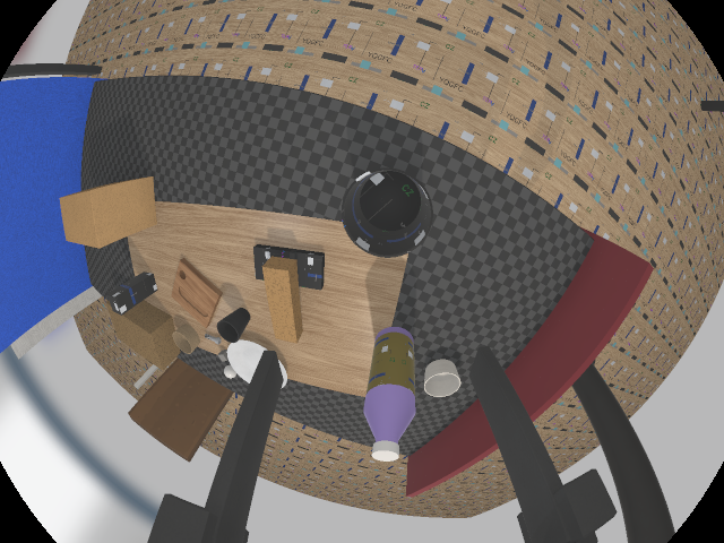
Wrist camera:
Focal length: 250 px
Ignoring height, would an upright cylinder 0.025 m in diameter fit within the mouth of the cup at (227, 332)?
Yes
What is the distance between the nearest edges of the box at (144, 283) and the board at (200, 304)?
About 0.068 m
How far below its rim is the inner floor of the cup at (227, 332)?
About 0.053 m
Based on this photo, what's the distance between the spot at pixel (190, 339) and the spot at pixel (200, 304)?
About 0.107 m
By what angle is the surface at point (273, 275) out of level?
About 8°
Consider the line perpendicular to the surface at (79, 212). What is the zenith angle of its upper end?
About 0°
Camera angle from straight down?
About 25°
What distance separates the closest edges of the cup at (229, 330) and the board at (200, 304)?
About 0.039 m
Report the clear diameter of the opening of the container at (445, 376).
About 0.062 m
